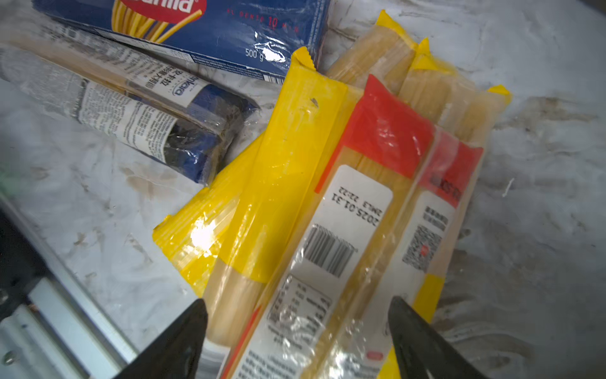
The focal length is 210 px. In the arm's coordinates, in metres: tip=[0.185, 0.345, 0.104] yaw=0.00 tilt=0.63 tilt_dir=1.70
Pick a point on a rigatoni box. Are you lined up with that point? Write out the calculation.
Rigatoni box: pixel (236, 36)
Where the gripper would land if lowered straight down: (300, 285)
Error right in the image ≈ -0.051 m
Error up in the image ≈ 0.174 m
Image right, in the arm's axes = (cos(yaw), sin(yaw)) = (cos(0.00), sin(0.00)) = (1.000, 0.000)
Image up, in the arm's axes = (-sin(yaw), cos(yaw)) = (0.000, 1.000)
Move = error right × image right + error up × image up = -0.051 × (1.000, 0.000) + 0.174 × (0.000, 1.000) = (-0.051, 0.174) m
Goal = tip + move = (0.185, 0.345) + (-0.051, 0.174) = (0.134, 0.519) m
Length of the move = √((-0.051)² + 0.174²) = 0.181 m
Lined up (within 0.02 m)? 0.181 ≥ 0.02, so no
